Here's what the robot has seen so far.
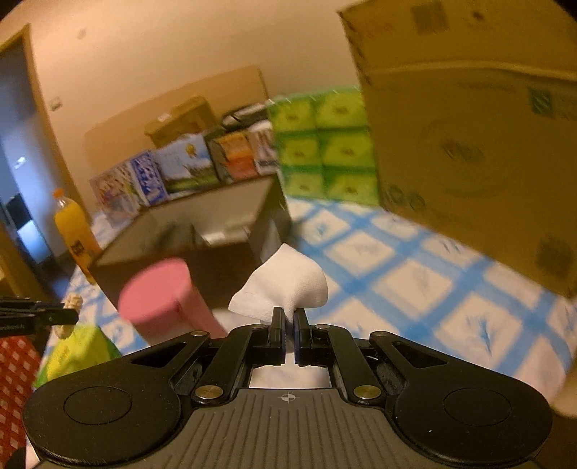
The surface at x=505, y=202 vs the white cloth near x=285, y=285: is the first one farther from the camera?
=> yes
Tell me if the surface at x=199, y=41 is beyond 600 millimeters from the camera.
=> yes
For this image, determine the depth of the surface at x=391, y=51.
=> The camera is 291 millimeters from the surface at x=391, y=51.
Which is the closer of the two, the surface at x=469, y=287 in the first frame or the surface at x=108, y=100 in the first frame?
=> It looks like the surface at x=469, y=287 in the first frame is nearer.
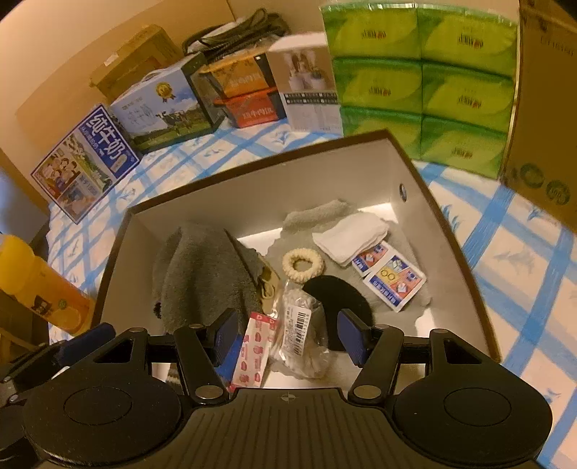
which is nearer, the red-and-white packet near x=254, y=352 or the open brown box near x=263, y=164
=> The nearer one is the red-and-white packet.
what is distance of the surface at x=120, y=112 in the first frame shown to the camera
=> Roughly 1365 millimeters.
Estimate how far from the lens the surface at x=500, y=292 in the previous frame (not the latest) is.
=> I'd estimate 267 millimeters.
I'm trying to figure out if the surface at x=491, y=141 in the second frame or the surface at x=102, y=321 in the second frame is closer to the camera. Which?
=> Pretty sure it's the surface at x=102, y=321 in the second frame.
